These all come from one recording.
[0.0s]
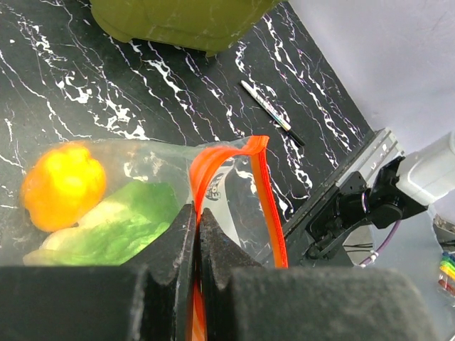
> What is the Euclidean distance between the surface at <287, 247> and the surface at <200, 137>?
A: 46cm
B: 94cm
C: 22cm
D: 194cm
C
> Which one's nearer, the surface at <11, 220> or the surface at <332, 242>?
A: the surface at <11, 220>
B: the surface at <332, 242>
A
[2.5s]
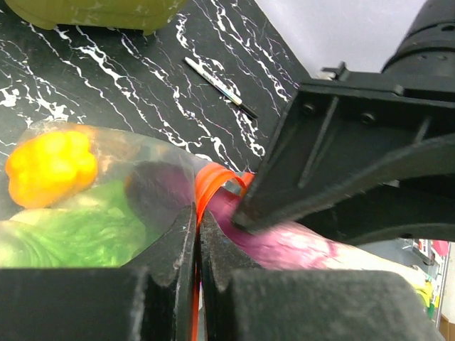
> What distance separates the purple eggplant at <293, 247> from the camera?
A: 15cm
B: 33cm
A
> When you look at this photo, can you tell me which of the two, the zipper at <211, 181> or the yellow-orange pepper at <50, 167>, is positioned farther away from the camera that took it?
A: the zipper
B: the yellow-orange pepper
B
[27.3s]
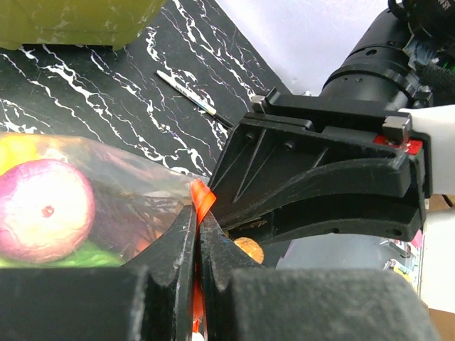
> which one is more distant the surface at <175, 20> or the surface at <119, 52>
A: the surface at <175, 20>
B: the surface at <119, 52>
A
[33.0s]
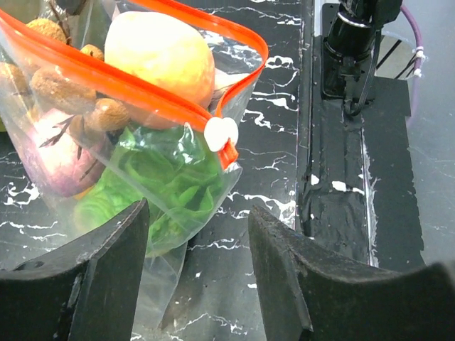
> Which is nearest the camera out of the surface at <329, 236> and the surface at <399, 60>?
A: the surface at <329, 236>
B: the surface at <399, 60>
A
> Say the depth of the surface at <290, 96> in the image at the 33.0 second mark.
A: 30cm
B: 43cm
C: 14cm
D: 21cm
B
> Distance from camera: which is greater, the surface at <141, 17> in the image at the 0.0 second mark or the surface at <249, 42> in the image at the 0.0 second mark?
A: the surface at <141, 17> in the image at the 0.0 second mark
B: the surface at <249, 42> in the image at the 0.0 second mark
B
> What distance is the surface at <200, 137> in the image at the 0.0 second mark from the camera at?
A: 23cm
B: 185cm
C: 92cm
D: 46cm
D
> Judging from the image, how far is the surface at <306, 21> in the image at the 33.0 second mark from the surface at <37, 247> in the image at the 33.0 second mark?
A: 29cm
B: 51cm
B
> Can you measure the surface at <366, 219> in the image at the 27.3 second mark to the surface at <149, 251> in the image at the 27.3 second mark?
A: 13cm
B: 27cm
A
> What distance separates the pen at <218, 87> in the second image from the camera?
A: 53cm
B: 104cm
A
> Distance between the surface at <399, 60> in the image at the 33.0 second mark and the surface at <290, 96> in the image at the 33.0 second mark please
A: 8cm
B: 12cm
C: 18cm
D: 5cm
C
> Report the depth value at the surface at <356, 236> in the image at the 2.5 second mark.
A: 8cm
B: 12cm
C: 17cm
C
